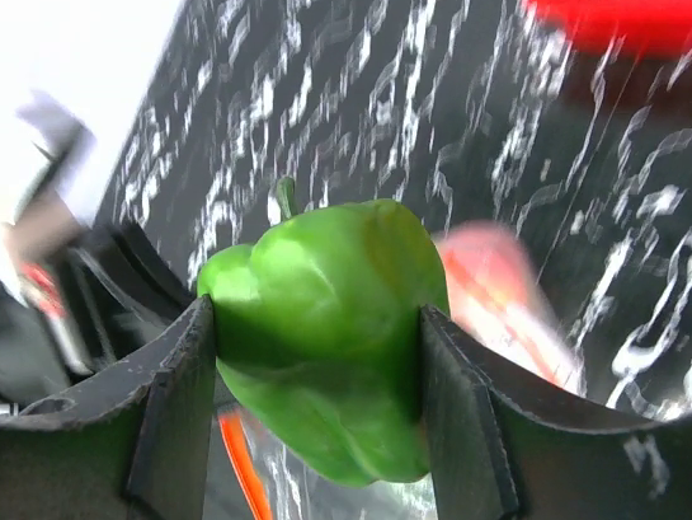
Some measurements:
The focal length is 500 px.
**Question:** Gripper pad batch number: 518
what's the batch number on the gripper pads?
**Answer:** 518

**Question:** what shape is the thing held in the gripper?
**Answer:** It's blocky and lobed, narrowing toward the bottom.

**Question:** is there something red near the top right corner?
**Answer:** Yes, a red object is partly in view up there.

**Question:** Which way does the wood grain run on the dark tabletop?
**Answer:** It's not wood grain, it's white marble-like veining.

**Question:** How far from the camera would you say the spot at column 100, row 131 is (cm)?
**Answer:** The distance between the lens and the spot at column 100, row 131 is 71.7 cm.

